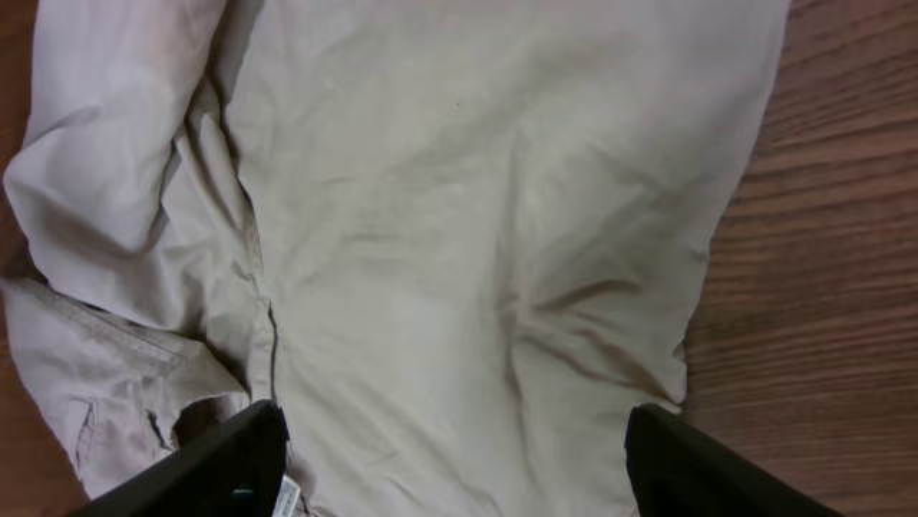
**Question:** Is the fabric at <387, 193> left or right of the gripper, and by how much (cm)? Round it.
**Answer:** left 4 centimetres

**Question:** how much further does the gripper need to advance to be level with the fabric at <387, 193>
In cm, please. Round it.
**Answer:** 18 centimetres

